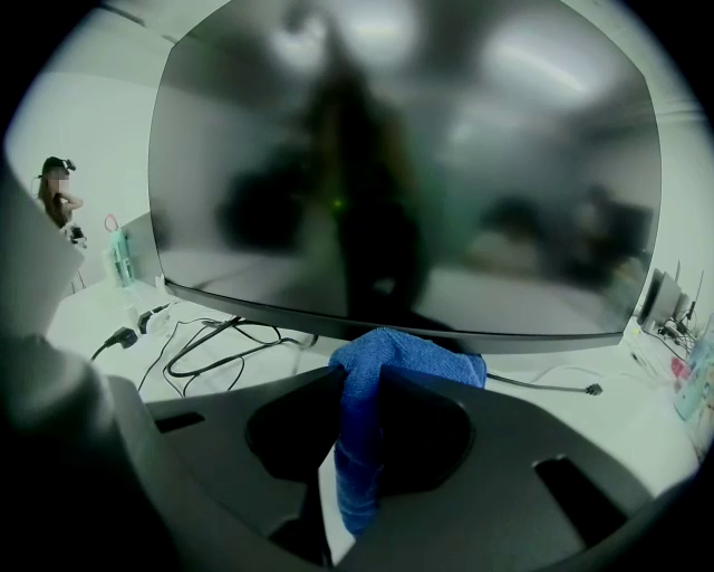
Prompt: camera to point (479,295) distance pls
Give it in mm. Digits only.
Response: 102

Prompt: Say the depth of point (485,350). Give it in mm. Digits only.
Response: 115

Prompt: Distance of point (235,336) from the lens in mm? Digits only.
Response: 247

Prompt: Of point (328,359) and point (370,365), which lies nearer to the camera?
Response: point (370,365)

